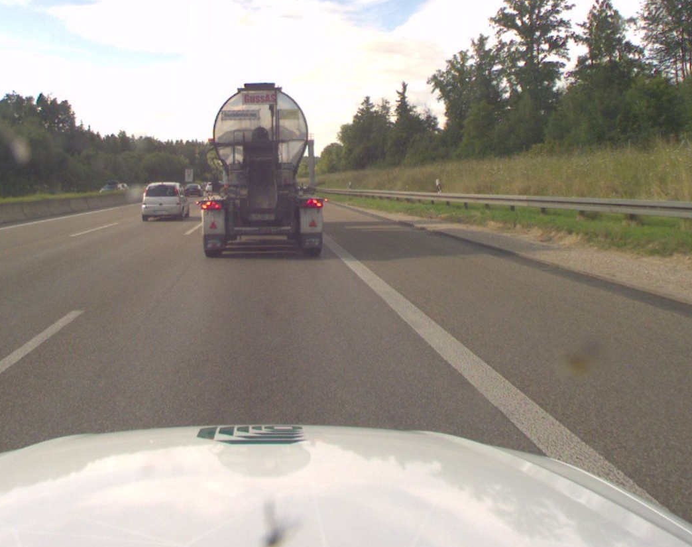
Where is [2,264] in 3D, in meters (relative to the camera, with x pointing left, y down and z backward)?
(6.67, -0.12, -11.59)

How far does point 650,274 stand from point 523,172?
18759mm

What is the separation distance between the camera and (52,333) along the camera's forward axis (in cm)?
636

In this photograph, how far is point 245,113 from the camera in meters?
12.9

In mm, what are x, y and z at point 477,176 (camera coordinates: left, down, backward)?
(-6417, -5037, -34137)

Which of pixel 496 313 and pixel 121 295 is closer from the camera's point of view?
pixel 496 313

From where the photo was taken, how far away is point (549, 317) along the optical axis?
7.53 meters

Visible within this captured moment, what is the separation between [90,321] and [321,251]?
702cm

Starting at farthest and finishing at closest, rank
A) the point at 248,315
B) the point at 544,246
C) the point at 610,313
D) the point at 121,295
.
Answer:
the point at 544,246
the point at 121,295
the point at 610,313
the point at 248,315

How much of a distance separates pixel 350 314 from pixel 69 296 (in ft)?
12.6

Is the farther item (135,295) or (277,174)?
(277,174)

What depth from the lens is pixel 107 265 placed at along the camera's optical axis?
11516mm

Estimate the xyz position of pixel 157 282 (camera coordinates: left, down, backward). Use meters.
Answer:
(2.93, 0.14, -9.59)

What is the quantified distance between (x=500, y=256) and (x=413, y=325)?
6.59 metres

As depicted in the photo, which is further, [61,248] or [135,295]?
[61,248]

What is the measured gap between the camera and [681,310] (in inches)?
322

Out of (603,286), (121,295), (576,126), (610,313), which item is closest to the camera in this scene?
(610,313)

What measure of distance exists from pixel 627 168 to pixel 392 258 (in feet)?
40.3

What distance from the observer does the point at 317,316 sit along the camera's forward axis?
24.0 feet

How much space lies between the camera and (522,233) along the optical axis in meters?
17.8

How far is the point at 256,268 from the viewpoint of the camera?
11.3 metres

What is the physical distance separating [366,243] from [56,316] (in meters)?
9.39

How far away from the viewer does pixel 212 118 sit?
495 inches
